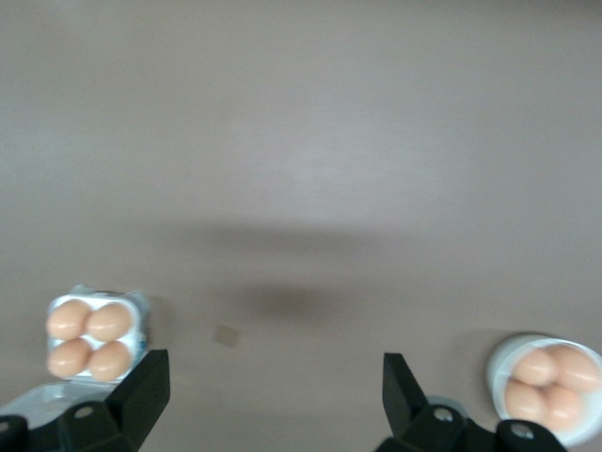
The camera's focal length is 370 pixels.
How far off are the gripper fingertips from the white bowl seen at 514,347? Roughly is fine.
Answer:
356 mm
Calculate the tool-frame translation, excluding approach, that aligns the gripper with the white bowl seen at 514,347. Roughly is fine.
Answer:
right by 252 mm, then down by 104 mm
